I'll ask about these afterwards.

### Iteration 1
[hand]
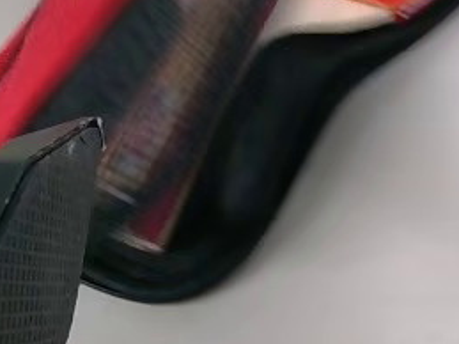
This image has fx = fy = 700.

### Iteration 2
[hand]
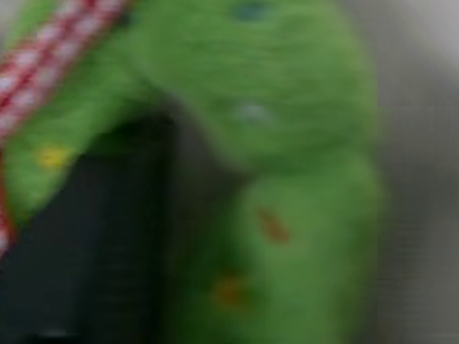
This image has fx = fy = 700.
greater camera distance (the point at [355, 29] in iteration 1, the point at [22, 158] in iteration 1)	the point at [355, 29] in iteration 1

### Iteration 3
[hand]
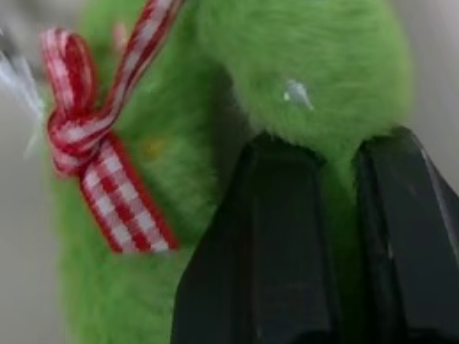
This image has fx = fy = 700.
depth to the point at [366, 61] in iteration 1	10.2 inches
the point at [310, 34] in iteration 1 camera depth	10.0 inches
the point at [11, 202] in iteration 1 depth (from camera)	2.9 inches
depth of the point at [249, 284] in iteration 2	3.3 inches
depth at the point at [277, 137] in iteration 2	3.2 inches
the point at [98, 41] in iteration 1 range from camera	8.6 inches
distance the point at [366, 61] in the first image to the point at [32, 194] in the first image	7.8 inches
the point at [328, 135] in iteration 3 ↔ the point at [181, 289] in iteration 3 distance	1.0 inches
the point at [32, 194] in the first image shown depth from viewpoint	3.1 inches
